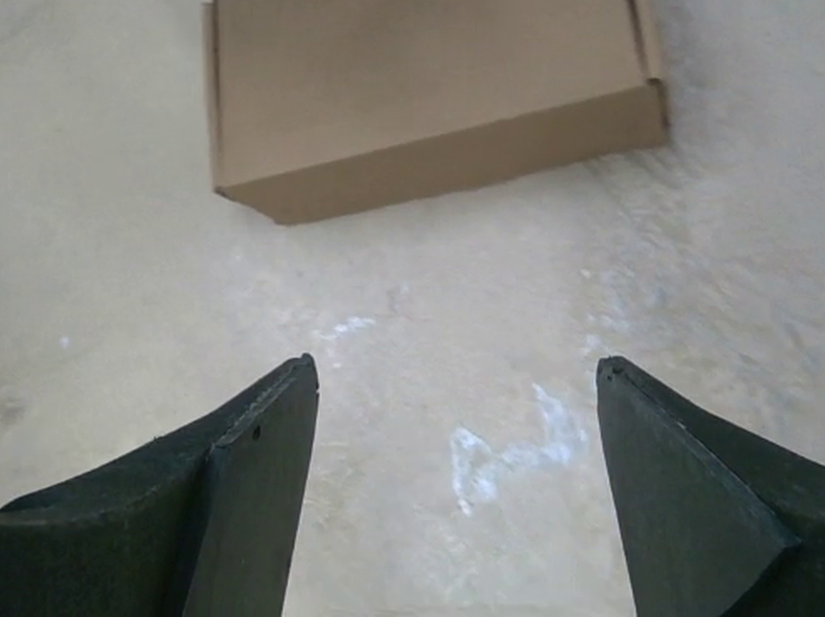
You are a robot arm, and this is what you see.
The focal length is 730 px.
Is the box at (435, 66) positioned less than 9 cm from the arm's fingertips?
No
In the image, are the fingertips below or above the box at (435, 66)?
Below
